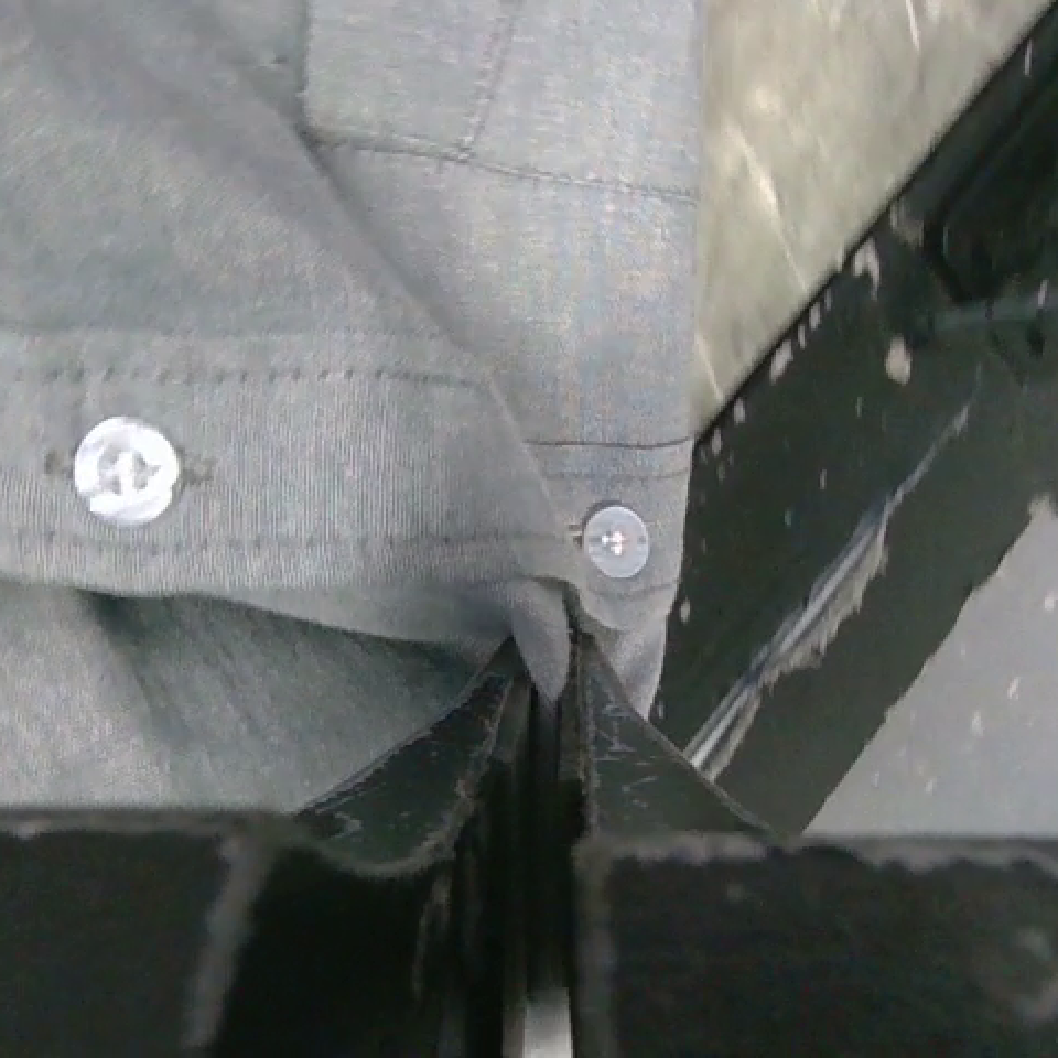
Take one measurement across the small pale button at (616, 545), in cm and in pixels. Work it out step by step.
Actual size ≈ 1.3 cm
Endpoints: (616, 505), (616, 578)
Size in pixels = 578 - 505 = 73 px
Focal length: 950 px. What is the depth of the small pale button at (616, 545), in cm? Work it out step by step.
Distance from the camera = focal length × actual size / size in pixels = 950 × 1.3 / 73 = 16.9 cm
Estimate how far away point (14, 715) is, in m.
0.148
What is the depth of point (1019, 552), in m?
0.326
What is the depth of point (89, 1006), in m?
0.030
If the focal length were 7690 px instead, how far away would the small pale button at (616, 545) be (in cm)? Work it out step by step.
Distance from the camera = focal length × actual size / size in pixels = 7690 × 1.3 / 73 = 136.9 cm
